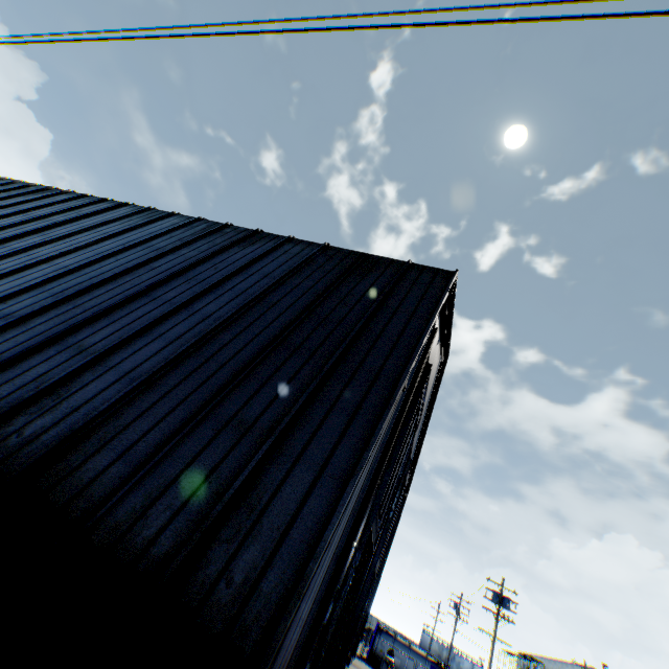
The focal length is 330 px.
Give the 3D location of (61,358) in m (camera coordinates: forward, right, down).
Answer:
(6.91, -5.65, 0.49)

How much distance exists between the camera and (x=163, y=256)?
10766mm

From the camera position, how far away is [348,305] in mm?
8484

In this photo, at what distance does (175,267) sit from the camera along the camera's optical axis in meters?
10.2

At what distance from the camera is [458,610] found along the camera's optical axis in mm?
39500

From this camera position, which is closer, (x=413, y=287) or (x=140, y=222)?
(x=413, y=287)

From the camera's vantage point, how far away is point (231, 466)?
500 cm

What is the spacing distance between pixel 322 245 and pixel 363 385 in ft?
20.9

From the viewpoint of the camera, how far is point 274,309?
8.34 metres

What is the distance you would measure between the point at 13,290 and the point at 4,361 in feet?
12.1

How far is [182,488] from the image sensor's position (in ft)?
15.5

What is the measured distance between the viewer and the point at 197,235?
11.9 meters

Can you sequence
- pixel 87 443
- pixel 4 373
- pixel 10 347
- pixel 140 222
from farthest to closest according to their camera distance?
pixel 140 222
pixel 10 347
pixel 4 373
pixel 87 443

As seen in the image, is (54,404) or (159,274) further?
(159,274)

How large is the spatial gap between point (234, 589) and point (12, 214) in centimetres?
1761

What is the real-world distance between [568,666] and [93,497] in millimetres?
62892

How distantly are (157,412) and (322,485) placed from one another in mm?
3184

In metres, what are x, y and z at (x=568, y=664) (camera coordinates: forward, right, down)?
(41.81, 29.20, 41.22)

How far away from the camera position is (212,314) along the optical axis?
819 centimetres

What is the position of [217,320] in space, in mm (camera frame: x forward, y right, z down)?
(7980, -2781, -337)

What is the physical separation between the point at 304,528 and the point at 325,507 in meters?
0.37

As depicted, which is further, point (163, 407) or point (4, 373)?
point (4, 373)

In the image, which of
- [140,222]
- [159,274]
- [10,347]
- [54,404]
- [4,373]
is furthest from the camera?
[140,222]
